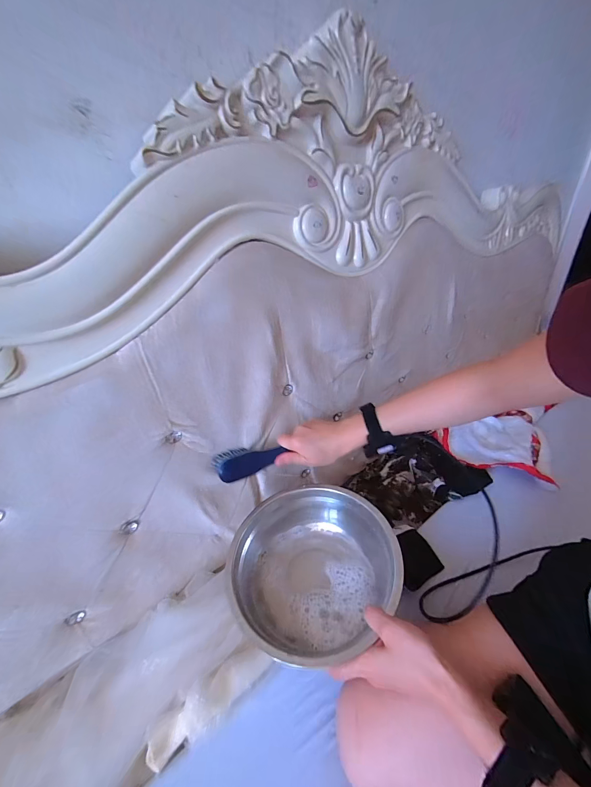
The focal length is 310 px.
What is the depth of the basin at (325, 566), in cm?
43.1
